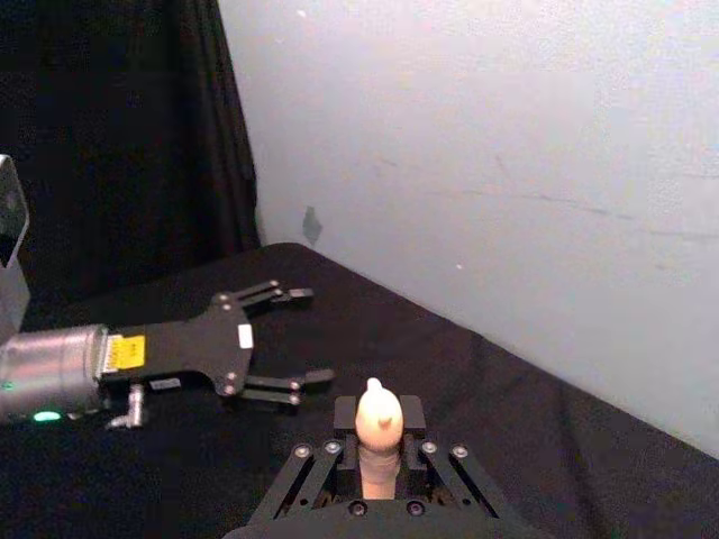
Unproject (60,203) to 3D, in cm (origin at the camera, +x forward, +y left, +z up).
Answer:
(74.5, 50.5, 11.3)

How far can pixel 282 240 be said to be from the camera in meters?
0.896

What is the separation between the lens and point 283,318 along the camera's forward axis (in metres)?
0.590

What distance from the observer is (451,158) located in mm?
476

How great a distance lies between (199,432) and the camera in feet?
1.341

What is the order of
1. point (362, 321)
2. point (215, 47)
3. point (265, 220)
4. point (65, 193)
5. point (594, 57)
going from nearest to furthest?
1. point (594, 57)
2. point (362, 321)
3. point (65, 193)
4. point (215, 47)
5. point (265, 220)

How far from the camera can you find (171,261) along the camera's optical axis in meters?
0.891

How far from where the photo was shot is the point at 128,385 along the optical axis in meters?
0.286

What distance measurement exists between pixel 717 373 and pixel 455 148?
0.981 ft

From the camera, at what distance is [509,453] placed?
0.361 meters

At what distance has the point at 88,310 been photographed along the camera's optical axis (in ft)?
2.123

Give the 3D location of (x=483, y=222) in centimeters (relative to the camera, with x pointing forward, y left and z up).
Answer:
(46.7, -13.4, 5.0)

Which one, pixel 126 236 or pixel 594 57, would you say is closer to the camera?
pixel 594 57

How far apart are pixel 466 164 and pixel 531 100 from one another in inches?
3.73

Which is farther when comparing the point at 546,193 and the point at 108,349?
the point at 546,193

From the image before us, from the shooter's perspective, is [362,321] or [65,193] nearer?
[362,321]

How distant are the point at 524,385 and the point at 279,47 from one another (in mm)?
590

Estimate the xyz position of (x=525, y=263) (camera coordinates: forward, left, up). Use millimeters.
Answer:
(441, -168, 7)

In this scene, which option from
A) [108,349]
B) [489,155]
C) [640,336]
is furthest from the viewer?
[489,155]

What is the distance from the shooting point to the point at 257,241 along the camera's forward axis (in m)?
0.970

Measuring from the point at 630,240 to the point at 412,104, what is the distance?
0.877 ft

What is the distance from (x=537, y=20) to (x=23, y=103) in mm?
744

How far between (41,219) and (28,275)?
0.325 ft
